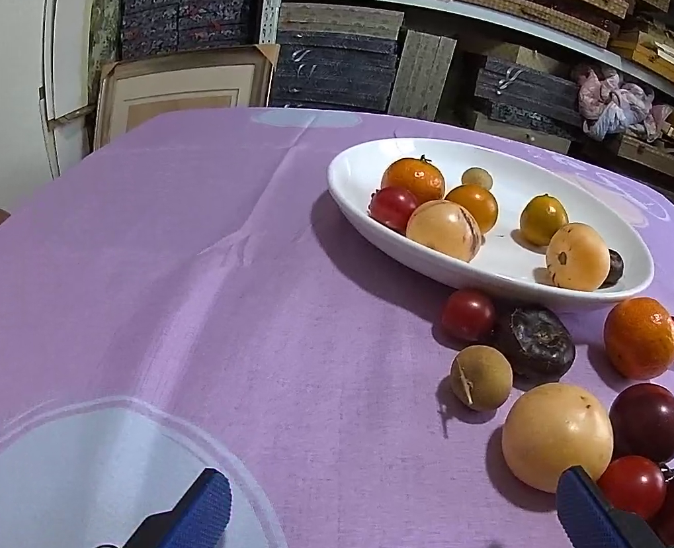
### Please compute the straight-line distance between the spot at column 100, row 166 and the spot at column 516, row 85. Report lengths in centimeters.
Best guess: 124.3 centimeters.

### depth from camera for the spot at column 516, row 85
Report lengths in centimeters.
It's 116.8 centimeters away.

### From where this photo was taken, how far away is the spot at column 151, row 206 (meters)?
Depth: 0.318 meters.

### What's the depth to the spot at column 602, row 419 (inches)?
Around 4.7 inches.

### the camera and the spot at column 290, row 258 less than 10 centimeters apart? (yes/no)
no

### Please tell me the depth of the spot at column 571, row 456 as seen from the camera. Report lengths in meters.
It's 0.113 meters away.

